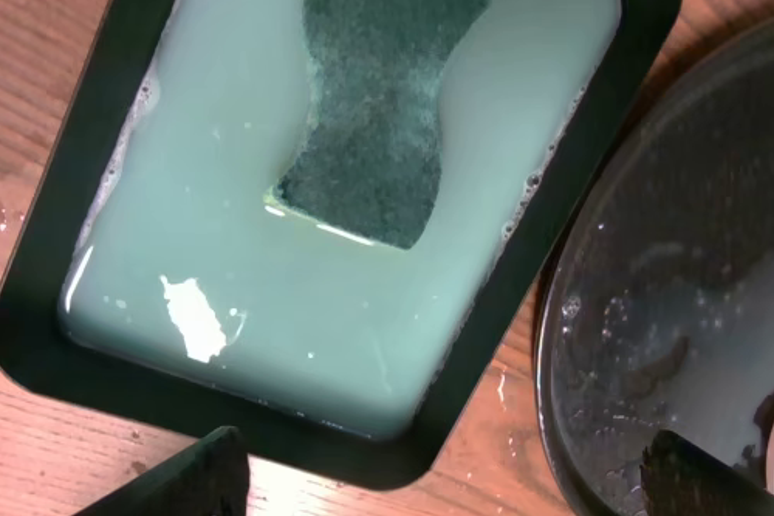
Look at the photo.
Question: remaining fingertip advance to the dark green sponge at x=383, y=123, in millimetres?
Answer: 163 millimetres.

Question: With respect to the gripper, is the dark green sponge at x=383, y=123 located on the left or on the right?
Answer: Left.

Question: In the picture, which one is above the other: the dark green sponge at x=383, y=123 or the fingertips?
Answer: The dark green sponge at x=383, y=123.

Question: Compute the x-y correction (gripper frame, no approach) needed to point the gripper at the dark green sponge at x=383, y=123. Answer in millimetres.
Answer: 28 millimetres to the left / 35 millimetres up.

